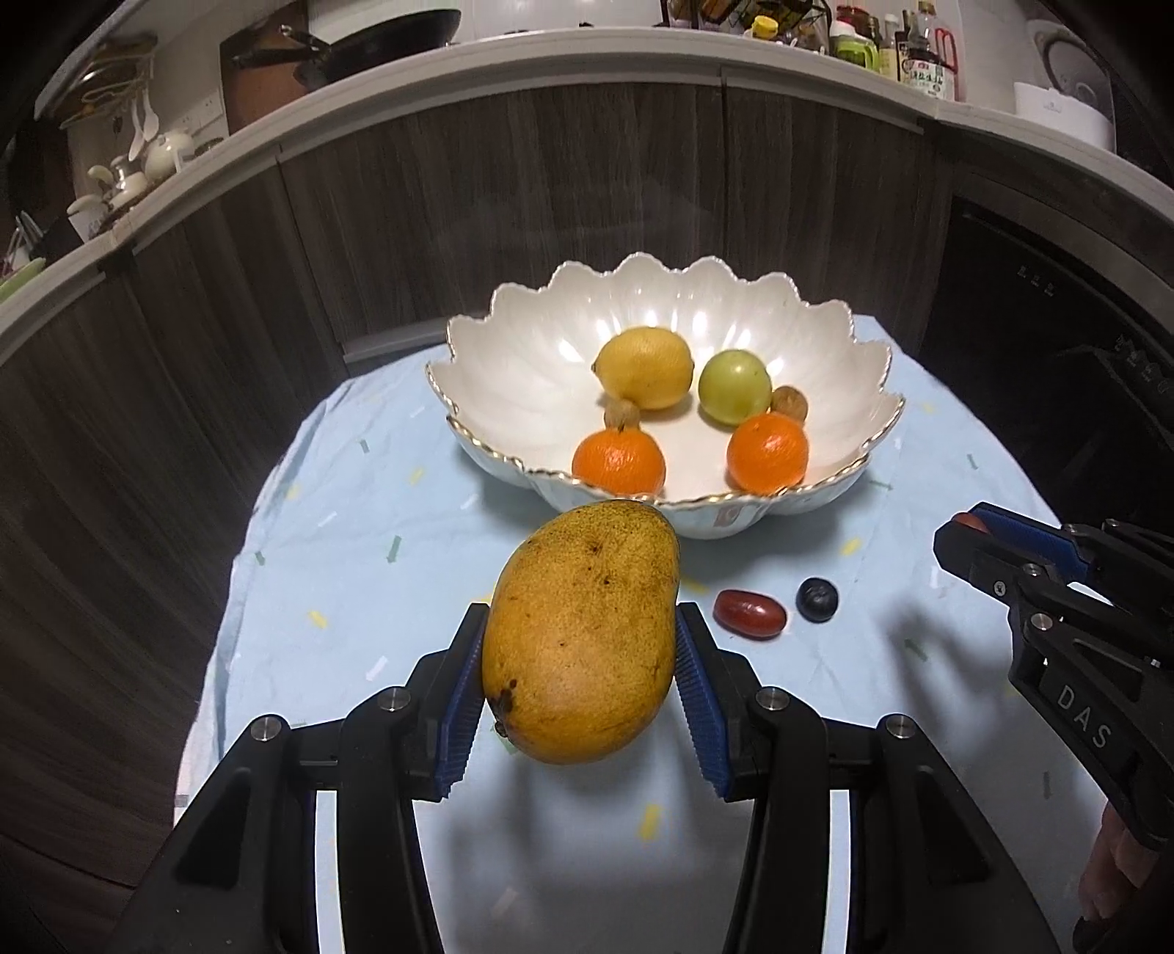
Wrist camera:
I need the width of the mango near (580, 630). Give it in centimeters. Somewhere near 4.4 centimeters.
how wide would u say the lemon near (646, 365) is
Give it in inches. 2.4 inches, roughly.
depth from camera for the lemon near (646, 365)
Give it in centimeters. Roughly 26.4 centimeters.
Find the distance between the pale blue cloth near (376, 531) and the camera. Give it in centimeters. Somewhere near 24.6 centimeters.
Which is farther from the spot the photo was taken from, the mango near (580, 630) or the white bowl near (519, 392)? The white bowl is more distant.
